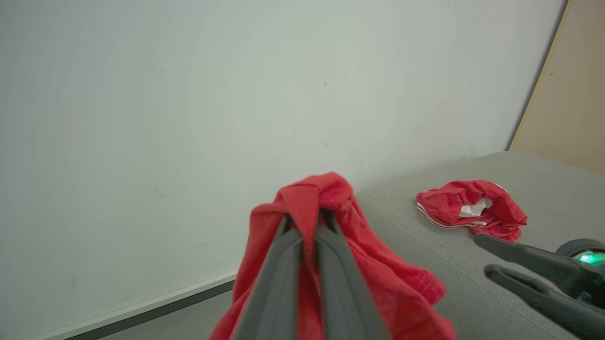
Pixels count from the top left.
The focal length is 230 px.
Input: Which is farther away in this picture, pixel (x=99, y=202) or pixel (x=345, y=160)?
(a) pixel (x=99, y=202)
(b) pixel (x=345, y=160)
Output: (b)
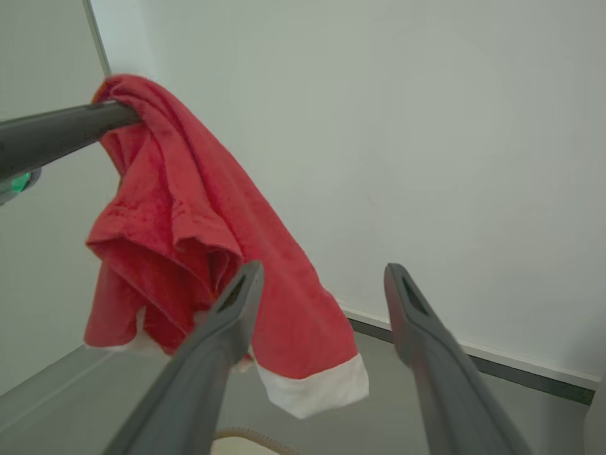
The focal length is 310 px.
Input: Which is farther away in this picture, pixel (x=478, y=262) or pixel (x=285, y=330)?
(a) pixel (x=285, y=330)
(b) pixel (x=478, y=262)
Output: (b)
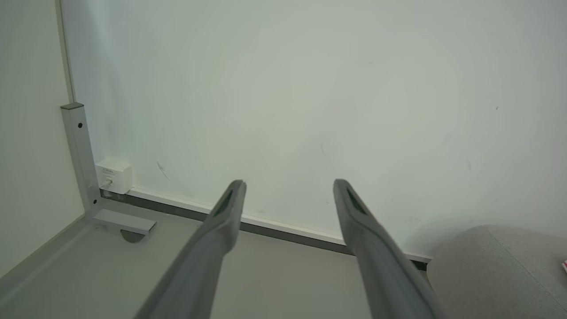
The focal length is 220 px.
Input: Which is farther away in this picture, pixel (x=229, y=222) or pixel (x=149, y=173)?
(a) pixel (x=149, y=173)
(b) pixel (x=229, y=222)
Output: (a)
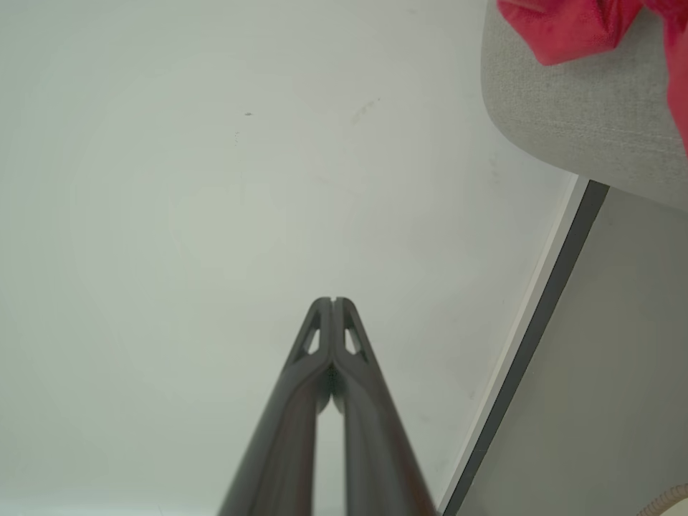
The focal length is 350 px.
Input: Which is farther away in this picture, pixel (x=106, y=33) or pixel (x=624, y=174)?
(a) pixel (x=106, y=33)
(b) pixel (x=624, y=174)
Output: (a)
